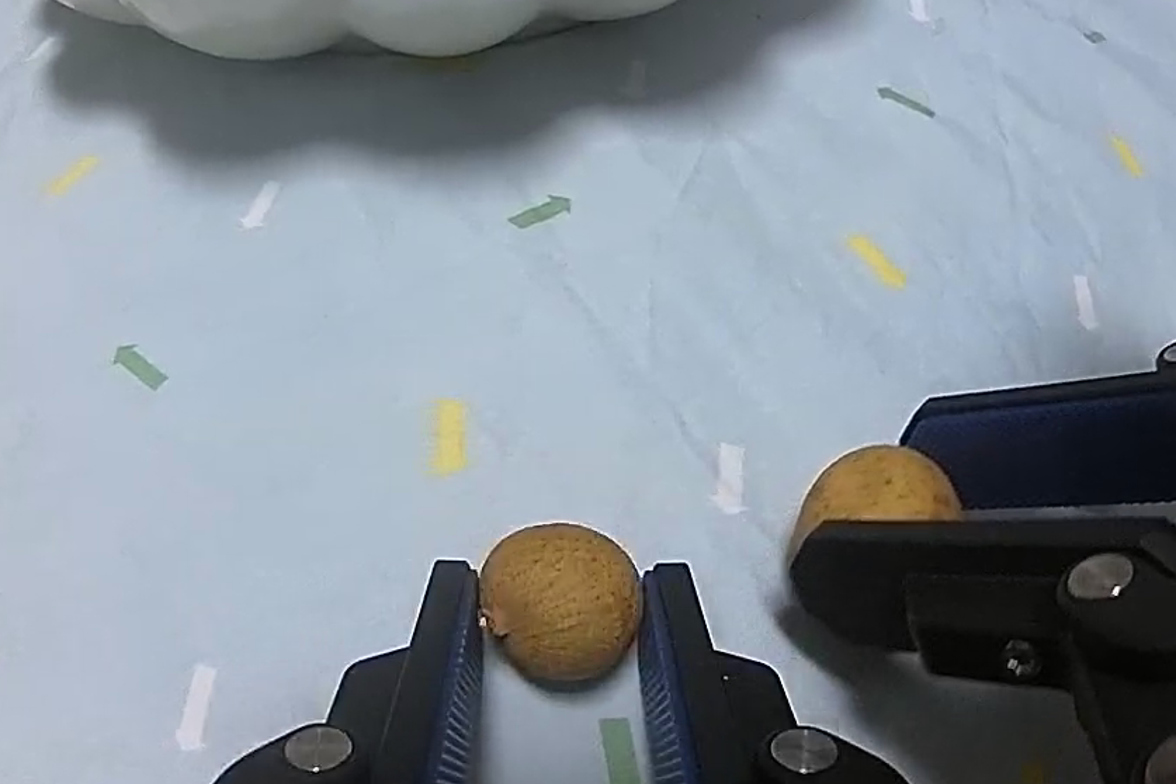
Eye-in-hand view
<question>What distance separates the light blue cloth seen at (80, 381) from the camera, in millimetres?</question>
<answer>154</answer>
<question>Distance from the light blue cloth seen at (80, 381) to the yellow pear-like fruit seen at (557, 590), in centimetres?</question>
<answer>10.8</answer>
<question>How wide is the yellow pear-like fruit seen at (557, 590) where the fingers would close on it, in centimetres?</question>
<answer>2.2</answer>
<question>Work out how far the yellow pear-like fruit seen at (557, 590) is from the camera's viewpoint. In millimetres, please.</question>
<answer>110</answer>
